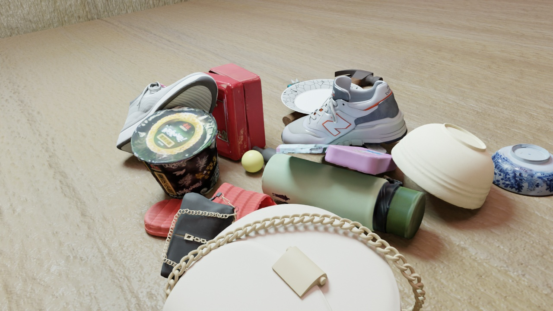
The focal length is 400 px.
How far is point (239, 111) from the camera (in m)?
0.723
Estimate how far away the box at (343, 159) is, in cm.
62.3
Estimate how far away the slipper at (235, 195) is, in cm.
58.1
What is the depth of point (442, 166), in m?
0.548
